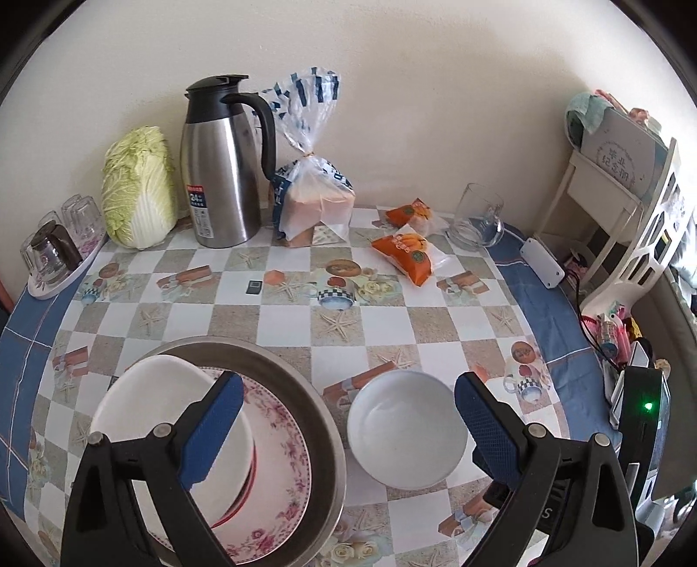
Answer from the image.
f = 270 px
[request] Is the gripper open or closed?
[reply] The gripper is open.
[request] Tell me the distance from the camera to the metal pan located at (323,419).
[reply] 8.1 inches.
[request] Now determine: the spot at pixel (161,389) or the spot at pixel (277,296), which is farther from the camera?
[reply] The spot at pixel (277,296).
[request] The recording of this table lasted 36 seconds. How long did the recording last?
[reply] 36 seconds
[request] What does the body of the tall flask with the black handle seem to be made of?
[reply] Stainless steel or similar metal
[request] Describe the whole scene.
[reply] A table with a checked, patterned covering stands against a plain wall, holding dishes, drinking glasses, a cabbage, a tall flask and some packaged food. A white chair with things piled on it is off to the right. Dark gripper parts with blue pads reach in from the bottom of the view.
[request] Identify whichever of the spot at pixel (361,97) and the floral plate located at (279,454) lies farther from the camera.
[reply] The spot at pixel (361,97).
